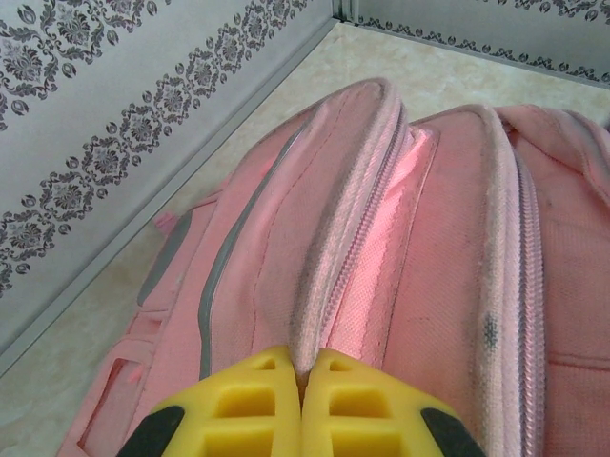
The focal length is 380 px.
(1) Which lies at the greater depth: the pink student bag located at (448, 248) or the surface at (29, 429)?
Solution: As for the pink student bag located at (448, 248) and the surface at (29, 429), the farther away is the surface at (29, 429).
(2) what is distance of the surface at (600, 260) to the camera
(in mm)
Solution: By my estimate, the surface at (600, 260) is 106 mm from the camera.
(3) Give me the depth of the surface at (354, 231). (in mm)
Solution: Relative to the camera, the surface at (354, 231) sits at a depth of 104 mm.
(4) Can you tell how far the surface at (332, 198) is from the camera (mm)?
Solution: The photo places the surface at (332, 198) at a depth of 108 mm.
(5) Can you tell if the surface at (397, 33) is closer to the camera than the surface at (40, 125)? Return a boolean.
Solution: False
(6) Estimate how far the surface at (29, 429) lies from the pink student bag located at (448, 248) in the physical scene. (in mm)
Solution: Straight-line distance, the pink student bag located at (448, 248) to the surface at (29, 429): 446 mm.
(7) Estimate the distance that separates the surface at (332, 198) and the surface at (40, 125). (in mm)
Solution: Measured point to point, the surface at (332, 198) and the surface at (40, 125) are 385 mm apart.
